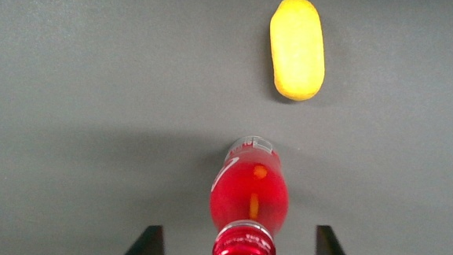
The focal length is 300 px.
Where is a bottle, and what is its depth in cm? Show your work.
Position in the image: (248, 199)
Edges: (212, 218), (285, 218)
Span in pixels = 285 - 212 = 73 px
Actual span ≈ 4.4 cm
Depth = focal length × actual span / span in pixels = 300 × 4.4 / 73 = 18.1 cm
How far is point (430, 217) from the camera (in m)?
0.310
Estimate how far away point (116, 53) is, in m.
0.283
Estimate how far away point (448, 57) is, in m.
0.287
